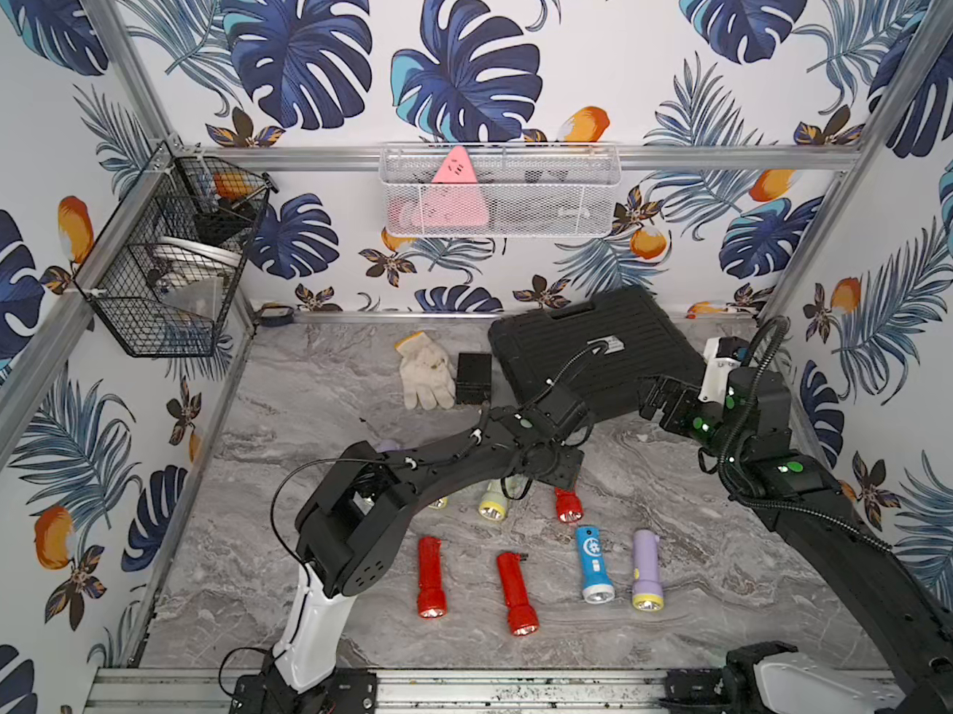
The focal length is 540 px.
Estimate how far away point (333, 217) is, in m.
1.073
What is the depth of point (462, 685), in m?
0.788
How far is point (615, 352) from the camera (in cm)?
108.2
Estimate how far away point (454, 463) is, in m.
0.581
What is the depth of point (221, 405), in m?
1.145
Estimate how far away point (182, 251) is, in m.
0.797
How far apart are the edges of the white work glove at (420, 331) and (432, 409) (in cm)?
19.6
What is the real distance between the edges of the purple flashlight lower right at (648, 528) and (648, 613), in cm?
13.0
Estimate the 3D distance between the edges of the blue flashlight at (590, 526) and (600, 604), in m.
0.119
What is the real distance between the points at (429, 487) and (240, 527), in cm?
55.1
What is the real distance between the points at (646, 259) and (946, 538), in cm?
69.4
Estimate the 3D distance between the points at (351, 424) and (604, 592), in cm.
55.6
